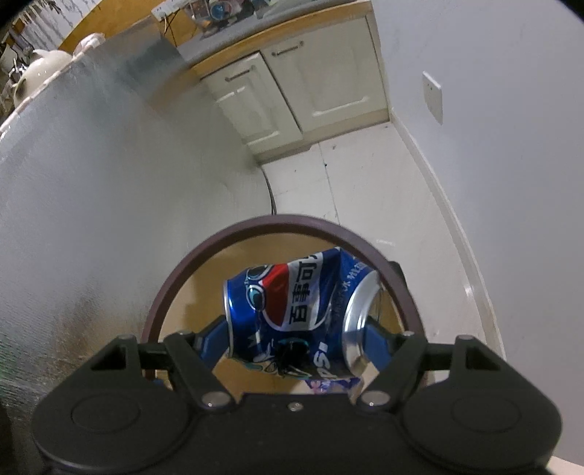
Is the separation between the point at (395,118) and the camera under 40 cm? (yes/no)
no
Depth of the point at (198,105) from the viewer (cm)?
62.7
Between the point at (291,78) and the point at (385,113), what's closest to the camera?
point at (291,78)
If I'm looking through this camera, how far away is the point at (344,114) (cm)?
91.7
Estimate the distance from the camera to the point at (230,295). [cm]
12.2
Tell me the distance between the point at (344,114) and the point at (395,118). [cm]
19.0
